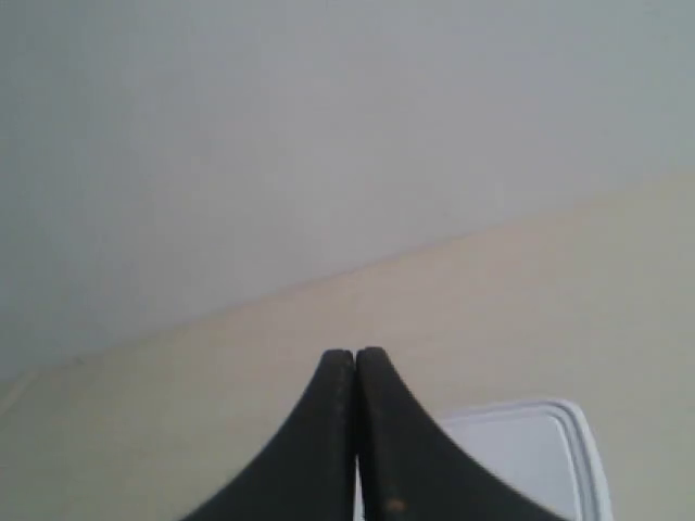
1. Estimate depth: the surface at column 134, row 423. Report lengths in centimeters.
Relative to the camera, the surface at column 134, row 423 sits at a depth of 71.2 centimeters.
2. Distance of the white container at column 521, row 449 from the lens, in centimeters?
The camera sees the white container at column 521, row 449 at a depth of 41.8 centimeters.
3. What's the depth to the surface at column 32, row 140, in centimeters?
The z-distance from the camera to the surface at column 32, row 140 is 74.0 centimeters.
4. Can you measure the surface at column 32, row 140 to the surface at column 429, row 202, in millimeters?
The 3D distance between the surface at column 32, row 140 and the surface at column 429, row 202 comes to 548 millimeters.
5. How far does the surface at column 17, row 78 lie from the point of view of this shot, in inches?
The depth of the surface at column 17, row 78 is 27.3 inches.
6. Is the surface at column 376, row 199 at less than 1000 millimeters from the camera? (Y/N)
Y
